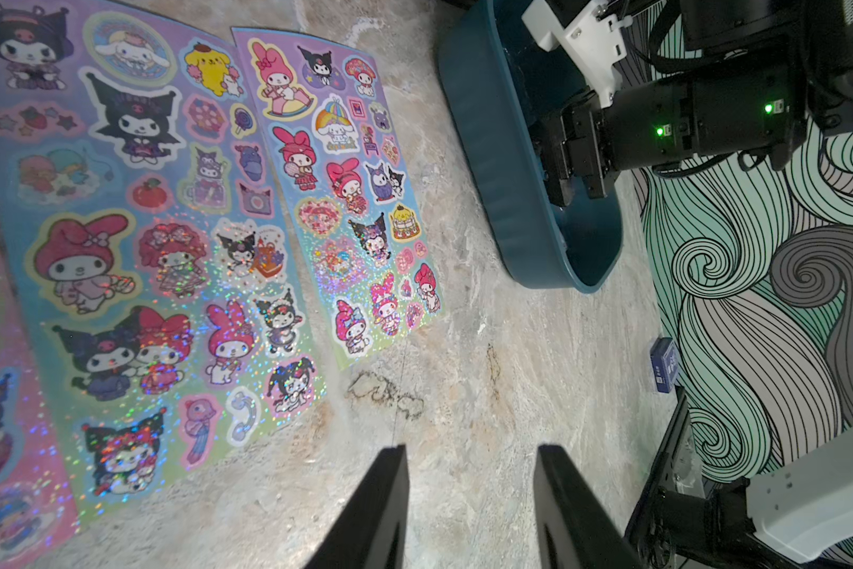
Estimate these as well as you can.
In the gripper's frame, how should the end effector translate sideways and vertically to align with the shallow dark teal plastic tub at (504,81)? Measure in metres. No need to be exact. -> right 0.02 m, up 0.08 m
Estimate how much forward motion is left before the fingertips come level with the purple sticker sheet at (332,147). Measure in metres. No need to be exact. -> approx. 0.15 m
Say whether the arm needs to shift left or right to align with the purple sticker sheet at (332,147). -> left
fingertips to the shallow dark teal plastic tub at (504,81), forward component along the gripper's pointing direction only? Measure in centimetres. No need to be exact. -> approx. 22 cm
